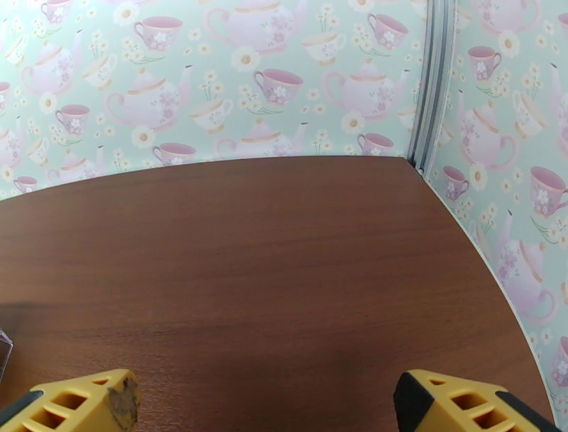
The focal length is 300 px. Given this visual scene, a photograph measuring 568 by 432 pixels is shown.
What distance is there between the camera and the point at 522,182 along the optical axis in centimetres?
25.1

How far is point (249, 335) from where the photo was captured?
20.8 cm

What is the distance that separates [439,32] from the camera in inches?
12.37

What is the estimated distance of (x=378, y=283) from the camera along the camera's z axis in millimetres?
246

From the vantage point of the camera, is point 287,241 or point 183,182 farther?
point 183,182

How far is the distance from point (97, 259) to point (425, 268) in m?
0.318

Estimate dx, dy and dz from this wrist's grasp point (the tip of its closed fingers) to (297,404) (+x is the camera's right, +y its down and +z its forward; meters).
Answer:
(0.009, 0.061, 0.080)

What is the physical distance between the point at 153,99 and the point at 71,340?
1.080 ft

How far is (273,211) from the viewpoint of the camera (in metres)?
0.313

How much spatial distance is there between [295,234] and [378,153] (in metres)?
0.267

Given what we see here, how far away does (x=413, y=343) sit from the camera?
20.2cm

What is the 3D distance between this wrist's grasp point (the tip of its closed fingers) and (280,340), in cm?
11.9

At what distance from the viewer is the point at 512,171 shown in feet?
0.874

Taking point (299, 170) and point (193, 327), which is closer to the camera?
point (193, 327)

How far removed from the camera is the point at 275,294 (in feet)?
0.775

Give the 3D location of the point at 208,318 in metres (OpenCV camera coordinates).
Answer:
(-0.054, 0.064, 0.215)

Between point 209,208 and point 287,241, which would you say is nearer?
point 287,241

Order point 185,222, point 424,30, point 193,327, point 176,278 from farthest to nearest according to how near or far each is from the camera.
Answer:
point 424,30, point 185,222, point 176,278, point 193,327

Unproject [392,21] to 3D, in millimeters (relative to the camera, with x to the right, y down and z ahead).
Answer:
(164, -309, 323)

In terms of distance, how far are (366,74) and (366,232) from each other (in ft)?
0.828

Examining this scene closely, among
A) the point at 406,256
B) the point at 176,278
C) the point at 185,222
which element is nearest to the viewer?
the point at 176,278

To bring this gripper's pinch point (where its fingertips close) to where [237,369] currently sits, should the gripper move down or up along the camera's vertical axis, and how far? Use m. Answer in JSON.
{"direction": "down", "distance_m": 0.043}

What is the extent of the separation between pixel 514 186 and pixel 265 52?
363 mm

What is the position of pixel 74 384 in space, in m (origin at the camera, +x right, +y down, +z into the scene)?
(-0.064, 0.047, 0.065)

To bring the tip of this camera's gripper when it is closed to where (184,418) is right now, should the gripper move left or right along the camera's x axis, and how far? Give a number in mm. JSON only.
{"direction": "left", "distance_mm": 64}

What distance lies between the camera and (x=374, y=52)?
1.173ft

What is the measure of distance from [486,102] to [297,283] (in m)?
0.340
